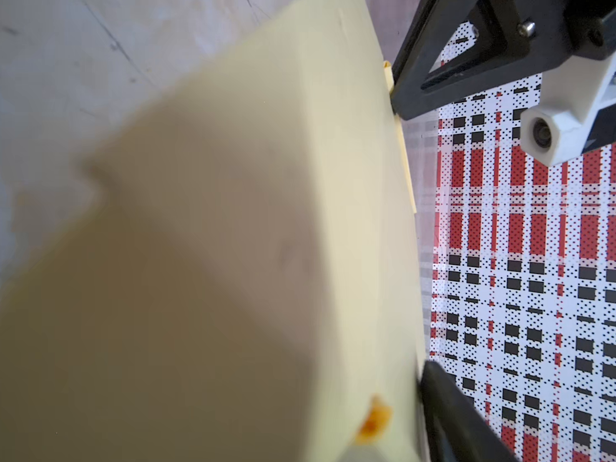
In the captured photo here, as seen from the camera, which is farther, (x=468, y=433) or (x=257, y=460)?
(x=257, y=460)

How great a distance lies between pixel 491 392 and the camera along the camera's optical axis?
1.620 ft

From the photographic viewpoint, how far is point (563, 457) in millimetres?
430

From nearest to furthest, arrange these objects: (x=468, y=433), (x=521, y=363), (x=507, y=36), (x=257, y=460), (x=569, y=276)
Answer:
(x=468, y=433), (x=257, y=460), (x=507, y=36), (x=569, y=276), (x=521, y=363)

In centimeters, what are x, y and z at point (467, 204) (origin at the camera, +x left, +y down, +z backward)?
(-31.4, -4.8, -51.8)

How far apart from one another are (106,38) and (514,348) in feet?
2.075

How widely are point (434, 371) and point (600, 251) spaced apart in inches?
21.07

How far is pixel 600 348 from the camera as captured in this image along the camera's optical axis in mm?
403

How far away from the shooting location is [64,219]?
0.070 meters

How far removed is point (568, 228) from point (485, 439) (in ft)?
1.781

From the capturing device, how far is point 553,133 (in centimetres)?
15.5

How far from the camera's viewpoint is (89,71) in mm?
71

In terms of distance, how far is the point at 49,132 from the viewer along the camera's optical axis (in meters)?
0.067

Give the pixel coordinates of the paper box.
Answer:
[216, 260]

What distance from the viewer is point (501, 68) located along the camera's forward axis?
0.123m

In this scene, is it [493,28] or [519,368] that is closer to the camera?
[493,28]

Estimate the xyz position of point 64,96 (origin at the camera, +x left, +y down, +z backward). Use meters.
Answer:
(0.054, -0.028, -0.068)

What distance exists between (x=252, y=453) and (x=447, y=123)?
0.603 m
